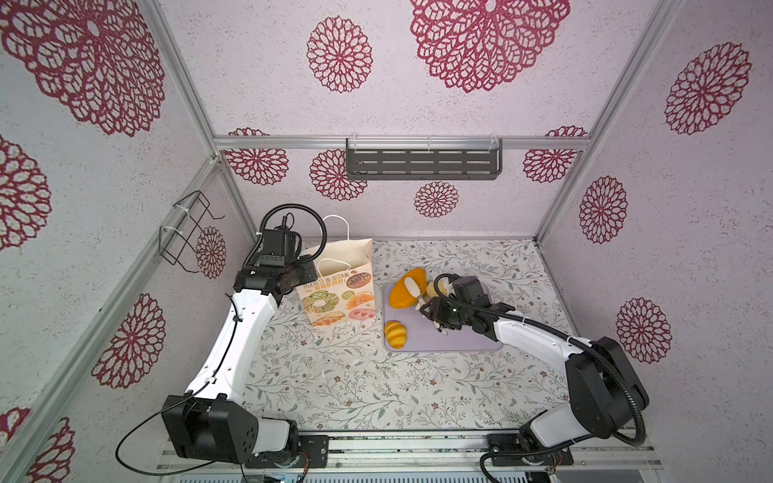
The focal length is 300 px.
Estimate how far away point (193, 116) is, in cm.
85.9
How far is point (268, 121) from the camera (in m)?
0.909
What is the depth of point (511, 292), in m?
1.078
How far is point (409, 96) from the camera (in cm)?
85.9
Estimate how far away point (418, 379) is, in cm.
87.8
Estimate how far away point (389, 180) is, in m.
1.088
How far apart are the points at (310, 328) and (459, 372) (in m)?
0.488
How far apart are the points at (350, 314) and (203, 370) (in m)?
0.543
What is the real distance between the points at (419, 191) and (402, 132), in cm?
24.0
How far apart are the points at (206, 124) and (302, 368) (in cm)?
78.1
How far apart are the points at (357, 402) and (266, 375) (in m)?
0.283
